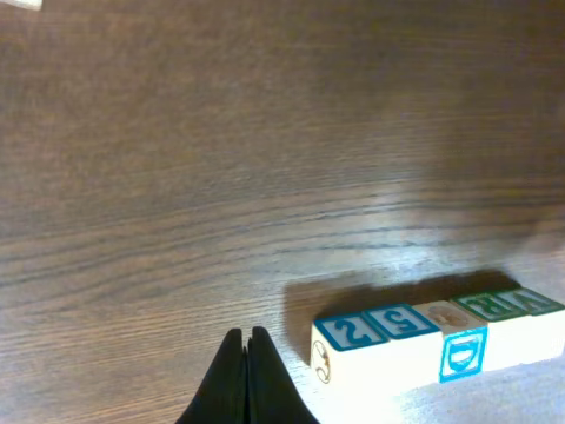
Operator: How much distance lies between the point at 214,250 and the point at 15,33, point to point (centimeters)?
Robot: About 11.5 centimeters
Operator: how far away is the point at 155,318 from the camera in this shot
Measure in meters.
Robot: About 0.174 meters
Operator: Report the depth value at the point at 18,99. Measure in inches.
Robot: About 5.3 inches
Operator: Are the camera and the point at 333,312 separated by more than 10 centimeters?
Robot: Yes
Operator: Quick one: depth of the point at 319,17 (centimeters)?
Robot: About 17.0 centimeters
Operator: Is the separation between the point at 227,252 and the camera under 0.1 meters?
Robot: No
